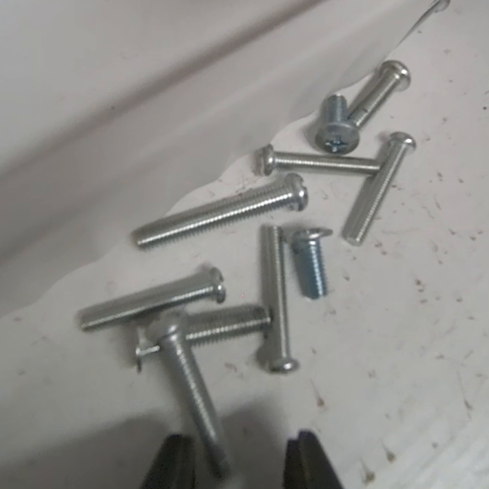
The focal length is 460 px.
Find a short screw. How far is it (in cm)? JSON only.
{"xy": [308, 252], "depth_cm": 11.5}
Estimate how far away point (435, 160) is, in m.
0.135
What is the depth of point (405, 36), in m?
0.149
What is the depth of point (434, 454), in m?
0.107
